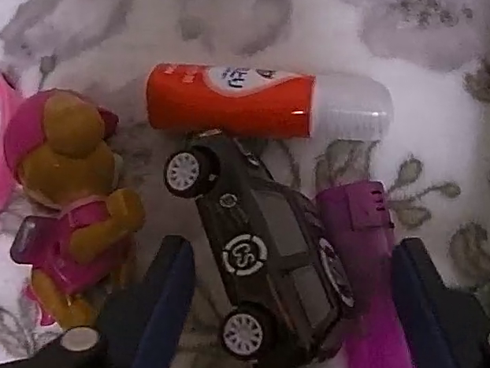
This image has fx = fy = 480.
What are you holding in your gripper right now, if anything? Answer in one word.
Nothing
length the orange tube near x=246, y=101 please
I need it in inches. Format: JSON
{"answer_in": 3}
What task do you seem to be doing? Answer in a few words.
Reaching to pick up a toy car
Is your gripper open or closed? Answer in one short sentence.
My gripper is open.
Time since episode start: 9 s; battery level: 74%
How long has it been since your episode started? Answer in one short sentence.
It has been 9 seconds since the episode started.
